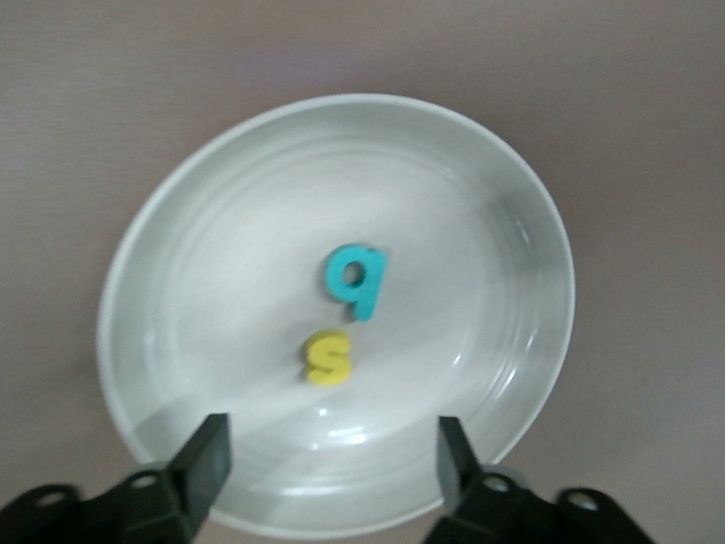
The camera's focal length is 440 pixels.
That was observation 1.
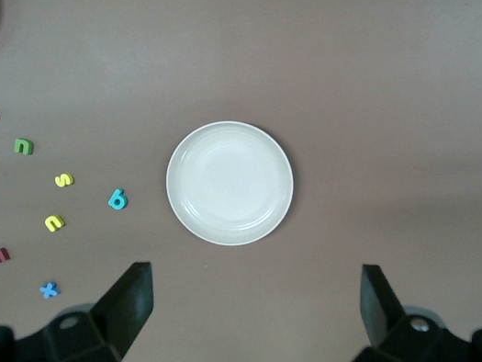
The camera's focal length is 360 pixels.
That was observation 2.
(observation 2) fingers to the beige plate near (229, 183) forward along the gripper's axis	16.0 in
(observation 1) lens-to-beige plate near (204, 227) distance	6.7 in
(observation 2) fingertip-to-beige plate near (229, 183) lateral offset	2.8 in to the left
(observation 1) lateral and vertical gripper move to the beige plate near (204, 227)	2.0 in to the left / 3.0 in up
